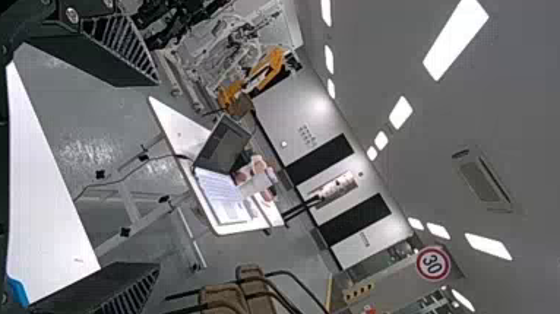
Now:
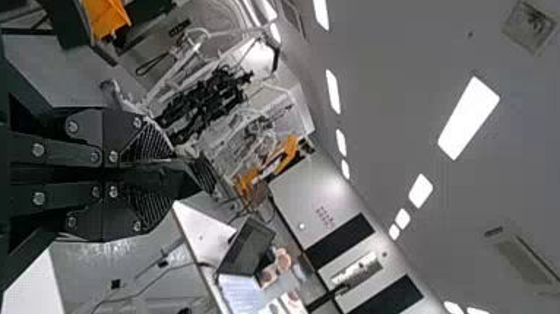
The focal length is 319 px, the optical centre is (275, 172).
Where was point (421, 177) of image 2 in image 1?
[403, 99]
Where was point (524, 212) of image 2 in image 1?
[490, 136]
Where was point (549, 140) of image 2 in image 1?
[525, 65]
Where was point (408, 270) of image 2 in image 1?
[381, 189]
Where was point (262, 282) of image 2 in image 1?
[237, 181]
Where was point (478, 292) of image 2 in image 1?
[437, 207]
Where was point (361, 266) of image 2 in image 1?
[338, 184]
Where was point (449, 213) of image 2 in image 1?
[424, 136]
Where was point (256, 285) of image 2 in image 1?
[231, 182]
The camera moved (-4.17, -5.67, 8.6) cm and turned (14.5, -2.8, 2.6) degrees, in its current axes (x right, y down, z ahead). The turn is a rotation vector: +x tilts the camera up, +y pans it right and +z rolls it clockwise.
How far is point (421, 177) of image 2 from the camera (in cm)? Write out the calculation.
Match in image 1: (403, 99)
Lens distortion: small
Corrected for the turn = (403, 99) rotated by (-14.5, 2.8, -2.6) degrees = (416, 174)
Shift in x = 416 − 421 = -5 px, too small to triangulate
Depth ≈ 466.8 cm
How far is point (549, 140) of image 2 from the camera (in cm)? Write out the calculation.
Match in image 1: (525, 65)
Lens distortion: small
Corrected for the turn = (525, 65) rotated by (-14.5, 2.8, -2.6) degrees = (533, 136)
Shift in x = 533 − 549 = -16 px
Pixels from centre = 533 − 275 = 258 px
Depth = (focal length × move right − pixels from centre × move ahead) ÷ shift = (319 × (-4.17) − 258 × 8.6) ÷ (-16) = (-1330.23 − 2218.8) ÷ (-16) = -3549.03 ÷ (-16) = 221.8 cm
